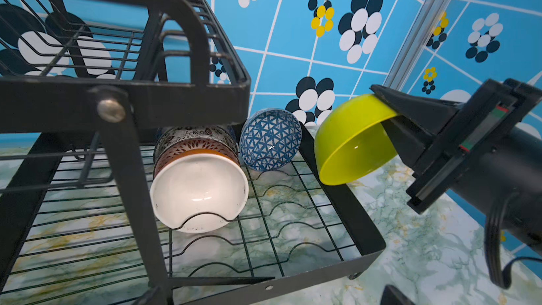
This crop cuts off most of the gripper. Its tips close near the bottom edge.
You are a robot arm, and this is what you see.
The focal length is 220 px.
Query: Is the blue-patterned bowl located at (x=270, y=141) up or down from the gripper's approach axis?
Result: down
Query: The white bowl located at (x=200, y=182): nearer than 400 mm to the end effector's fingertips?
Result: yep
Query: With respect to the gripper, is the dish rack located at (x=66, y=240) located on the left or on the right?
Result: left
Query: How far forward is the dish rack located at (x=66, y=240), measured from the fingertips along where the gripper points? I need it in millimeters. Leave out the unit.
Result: 149
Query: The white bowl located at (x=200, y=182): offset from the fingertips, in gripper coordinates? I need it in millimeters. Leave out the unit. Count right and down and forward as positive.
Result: [-97, 66, 212]
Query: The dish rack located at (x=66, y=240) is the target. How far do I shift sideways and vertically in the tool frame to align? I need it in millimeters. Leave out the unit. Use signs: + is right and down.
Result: [-254, 108]
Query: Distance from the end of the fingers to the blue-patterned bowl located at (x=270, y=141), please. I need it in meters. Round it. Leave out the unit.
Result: 0.35
